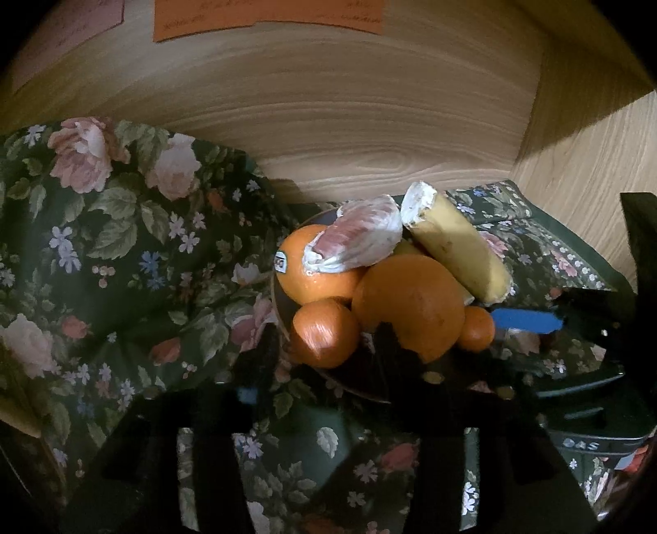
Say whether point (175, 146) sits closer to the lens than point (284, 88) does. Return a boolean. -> True
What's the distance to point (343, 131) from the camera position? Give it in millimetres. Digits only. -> 231
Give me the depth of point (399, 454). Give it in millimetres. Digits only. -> 115
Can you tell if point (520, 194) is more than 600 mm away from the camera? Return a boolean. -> False
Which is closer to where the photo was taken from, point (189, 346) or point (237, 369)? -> point (237, 369)
